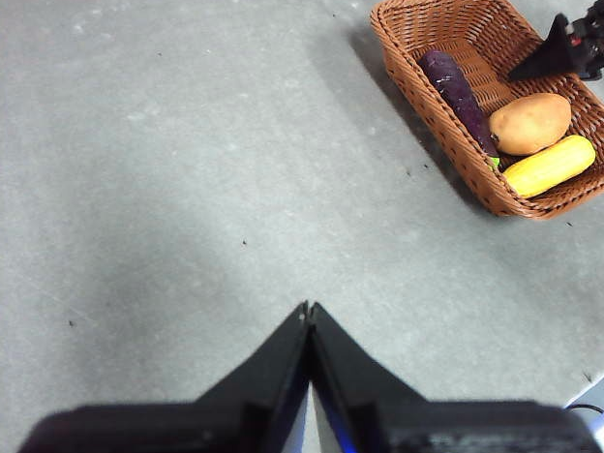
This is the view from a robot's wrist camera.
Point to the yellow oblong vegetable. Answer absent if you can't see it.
x=554, y=166

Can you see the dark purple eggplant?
Yes.

